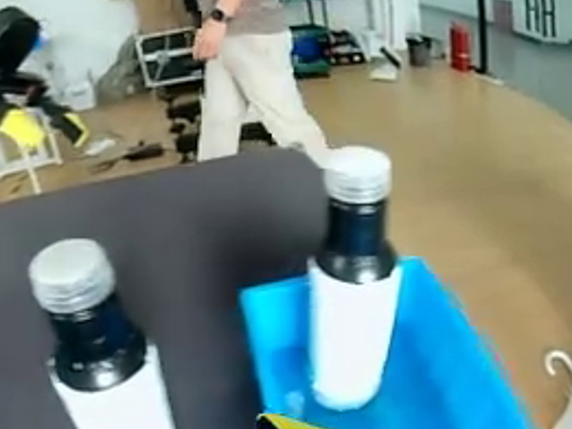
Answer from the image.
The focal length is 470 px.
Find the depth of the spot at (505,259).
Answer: About 70.2 in.
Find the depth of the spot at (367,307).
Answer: About 11.7 in.
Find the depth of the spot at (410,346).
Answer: About 16.0 in.
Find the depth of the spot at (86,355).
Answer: About 8.5 in.
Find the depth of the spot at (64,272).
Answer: About 7.9 in.
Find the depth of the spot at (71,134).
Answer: About 18.8 in.
